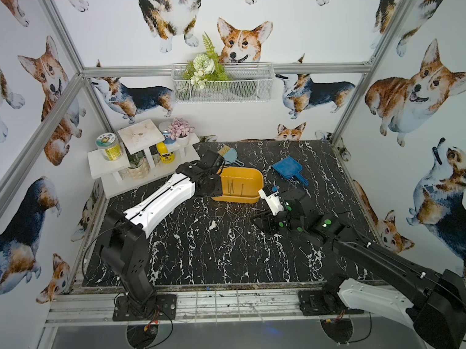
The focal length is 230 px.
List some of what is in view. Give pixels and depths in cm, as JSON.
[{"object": "small plant in woven pot", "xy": [138, 169], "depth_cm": 102.4}, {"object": "white tiered shelf", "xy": [143, 158], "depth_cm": 105.1}, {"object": "blue plastic scoop", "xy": [289, 167], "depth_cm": 113.5}, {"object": "green lidded glass jar", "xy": [108, 143], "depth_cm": 90.2}, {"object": "pink flowers in white pot", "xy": [179, 130], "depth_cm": 92.9}, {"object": "green white artificial plant", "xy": [203, 68], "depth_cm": 80.4}]
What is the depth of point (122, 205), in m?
1.002
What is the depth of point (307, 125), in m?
1.207
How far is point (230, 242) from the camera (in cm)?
89.3
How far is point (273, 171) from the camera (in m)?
1.122
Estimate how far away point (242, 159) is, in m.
1.172
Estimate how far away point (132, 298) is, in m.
0.606
